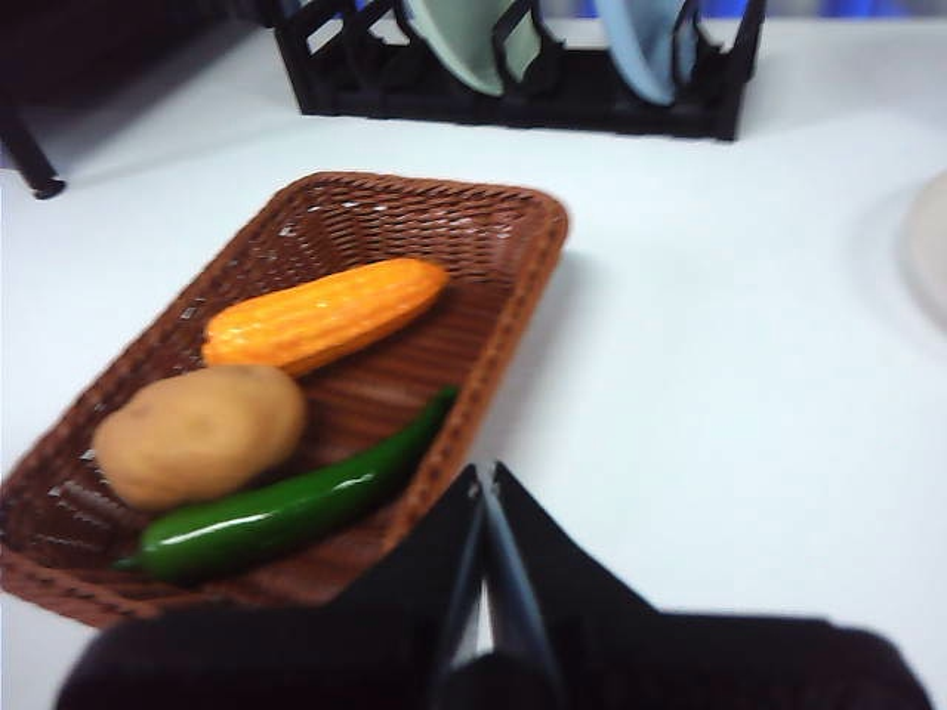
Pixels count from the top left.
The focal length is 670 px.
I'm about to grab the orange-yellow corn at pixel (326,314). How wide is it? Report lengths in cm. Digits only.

4.6

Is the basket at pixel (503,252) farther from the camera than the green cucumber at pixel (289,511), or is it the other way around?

basket

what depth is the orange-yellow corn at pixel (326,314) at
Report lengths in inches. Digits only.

14.2

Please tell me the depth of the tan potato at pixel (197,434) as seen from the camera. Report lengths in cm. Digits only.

28.9

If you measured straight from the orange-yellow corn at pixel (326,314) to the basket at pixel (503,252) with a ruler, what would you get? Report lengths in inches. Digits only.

4.8

